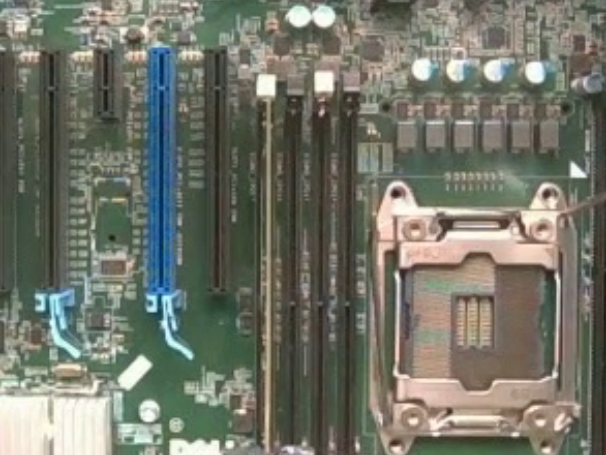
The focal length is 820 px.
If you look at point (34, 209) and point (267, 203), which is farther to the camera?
point (34, 209)

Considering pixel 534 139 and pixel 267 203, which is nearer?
pixel 267 203

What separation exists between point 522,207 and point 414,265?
0.05 m

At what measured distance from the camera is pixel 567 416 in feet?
1.03

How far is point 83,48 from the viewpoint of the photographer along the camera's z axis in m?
0.30

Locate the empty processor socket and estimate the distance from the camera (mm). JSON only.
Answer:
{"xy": [476, 319], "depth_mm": 311}

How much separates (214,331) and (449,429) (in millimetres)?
94

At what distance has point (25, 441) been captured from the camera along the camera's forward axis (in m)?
0.29

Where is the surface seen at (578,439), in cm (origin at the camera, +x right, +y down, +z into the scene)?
(10.2, 7.9, 31.7)

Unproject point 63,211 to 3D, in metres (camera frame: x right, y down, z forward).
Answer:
(-0.090, -0.006, 0.298)

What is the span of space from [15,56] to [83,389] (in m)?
0.13

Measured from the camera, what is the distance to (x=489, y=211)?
306 millimetres

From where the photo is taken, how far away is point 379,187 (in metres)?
0.31

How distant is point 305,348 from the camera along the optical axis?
0.31 meters

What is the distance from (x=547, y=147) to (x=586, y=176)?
20 millimetres

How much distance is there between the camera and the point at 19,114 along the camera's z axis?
11.82 inches

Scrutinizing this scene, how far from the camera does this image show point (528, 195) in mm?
312
